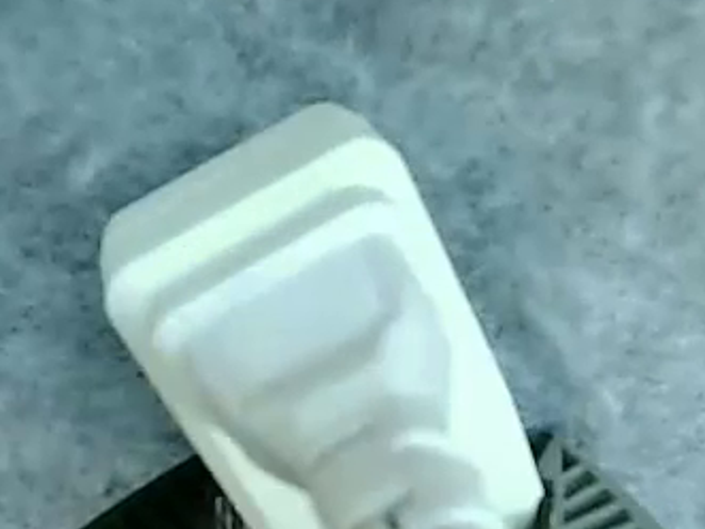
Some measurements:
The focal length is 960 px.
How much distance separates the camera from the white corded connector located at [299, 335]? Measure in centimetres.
8.7 centimetres
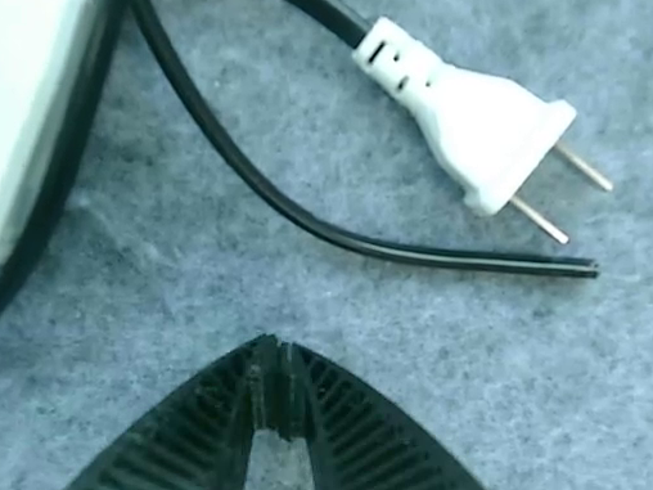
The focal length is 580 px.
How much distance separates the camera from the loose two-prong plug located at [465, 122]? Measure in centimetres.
11.6 centimetres
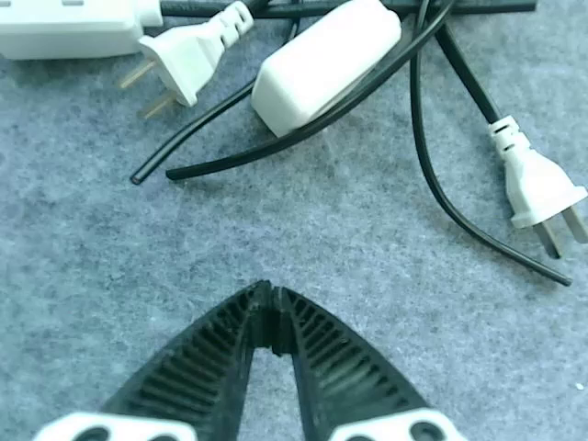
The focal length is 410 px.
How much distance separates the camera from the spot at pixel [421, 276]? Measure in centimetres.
15.0 centimetres
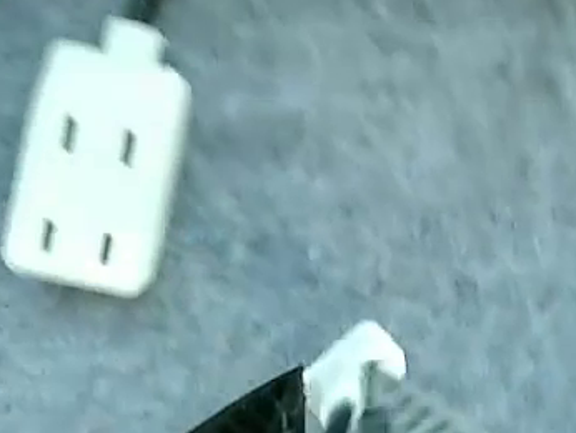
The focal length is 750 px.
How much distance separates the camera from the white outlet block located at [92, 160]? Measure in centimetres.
16.0 centimetres
